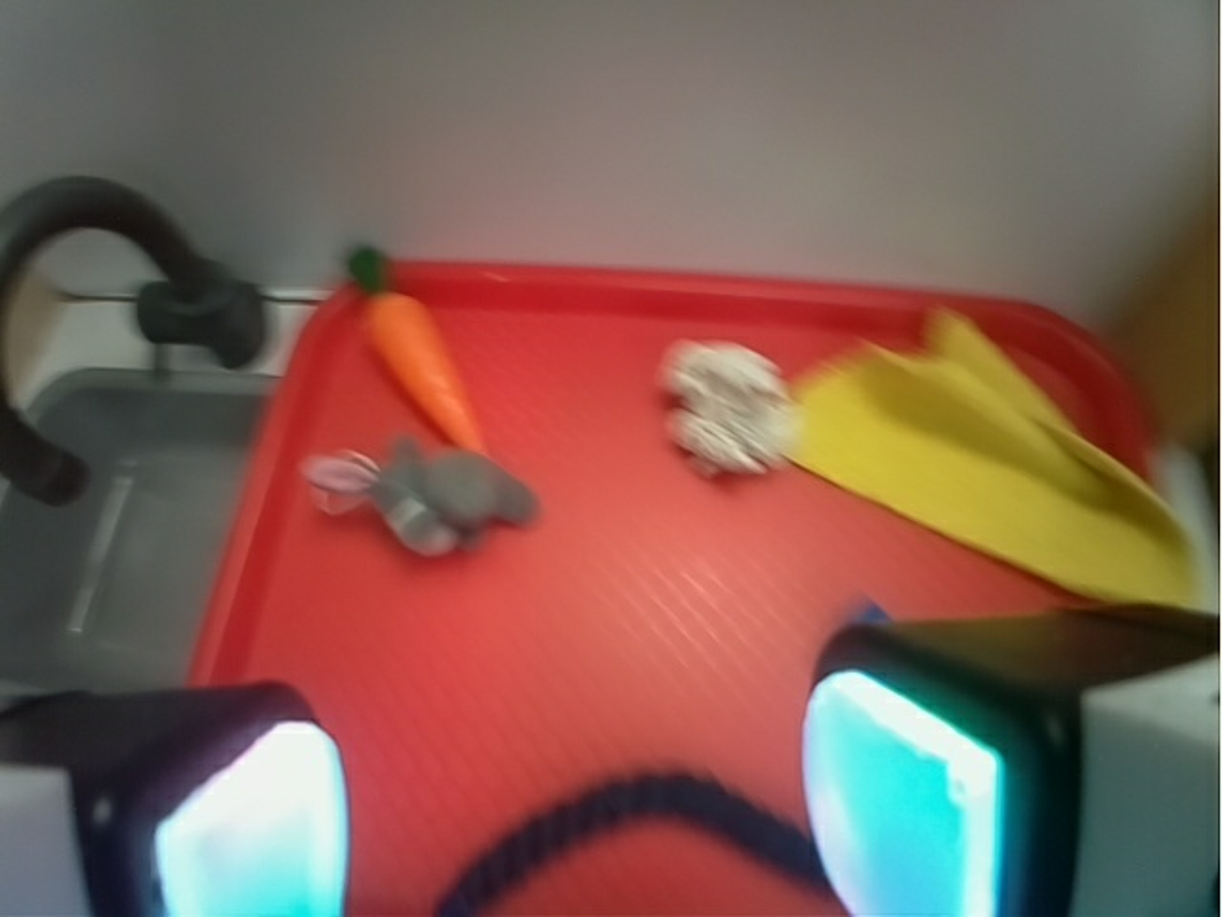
In a pixel editor, which arrow, left or right, would you hold to drag a marker placed on the grey plush bunny over to the dark faucet?
Left
If a printed copy of the photo were rotated by 180 degrees once, where would the yellow cloth seen at column 993, row 480 be, right or left?
Left
Which horizontal direction in the camera image points from the dark faucet toward the crumpled white wad: left or right?
Right
Filling the blank in 'the grey plush bunny is to the ___ of the crumpled white wad', which word makes it true, right or left?
Left
If pixel rows were numbered from the bottom of the photo upward, which of the dark faucet or the crumpled white wad would sit on a higher-numbered row?
The dark faucet
